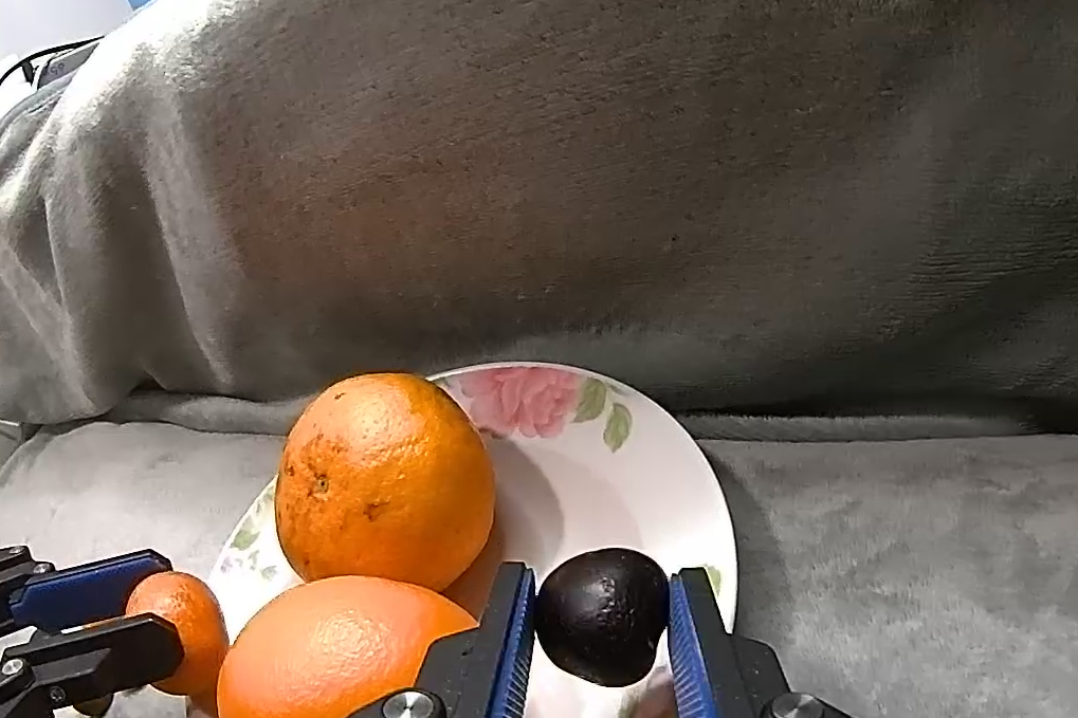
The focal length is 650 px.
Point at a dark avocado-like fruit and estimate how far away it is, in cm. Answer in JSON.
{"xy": [603, 615], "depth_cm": 11.5}
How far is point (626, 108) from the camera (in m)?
0.151
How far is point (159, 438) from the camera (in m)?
0.332
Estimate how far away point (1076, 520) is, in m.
0.151
